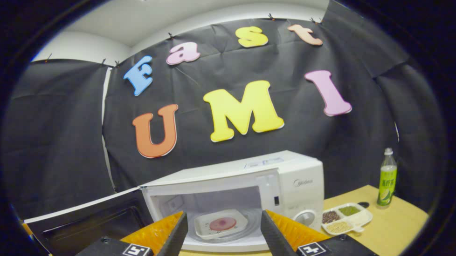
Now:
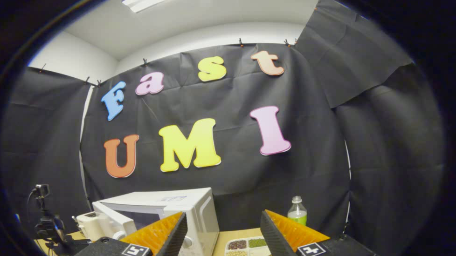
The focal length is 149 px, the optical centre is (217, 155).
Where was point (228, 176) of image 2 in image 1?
[294, 139]
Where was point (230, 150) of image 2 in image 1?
[291, 111]
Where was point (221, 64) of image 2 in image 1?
[260, 32]
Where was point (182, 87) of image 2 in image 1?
[223, 53]
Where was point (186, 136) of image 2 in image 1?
[238, 99]
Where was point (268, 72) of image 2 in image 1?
[309, 42]
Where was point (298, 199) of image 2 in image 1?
[389, 151]
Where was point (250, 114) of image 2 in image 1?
[305, 76]
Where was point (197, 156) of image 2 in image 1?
[256, 120]
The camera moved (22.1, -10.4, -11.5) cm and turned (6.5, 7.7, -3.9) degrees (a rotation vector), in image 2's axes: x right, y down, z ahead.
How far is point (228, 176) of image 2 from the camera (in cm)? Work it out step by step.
Same point in image 1: (294, 139)
Lens distortion: too large to triangulate
Depth by eye ≈ 79.3 cm
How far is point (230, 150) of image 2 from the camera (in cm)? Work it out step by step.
Same point in image 1: (291, 111)
Lens distortion: too large to triangulate
Depth by eye ≈ 82.3 cm
